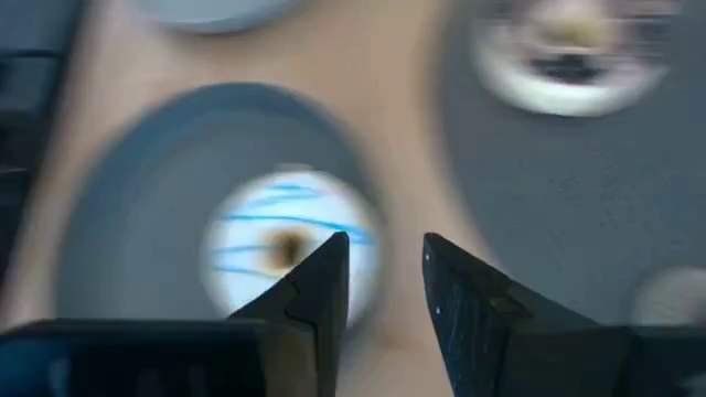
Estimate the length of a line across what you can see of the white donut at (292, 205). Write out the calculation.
Actual span ≈ 10.0 cm
Opposite edges: (206, 237), (378, 252)
Span in pixels = √((378 - 206)² + (252 - 237)²) = 173 px
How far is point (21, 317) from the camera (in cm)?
21.3
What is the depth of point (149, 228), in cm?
21.5
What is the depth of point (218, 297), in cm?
19.5
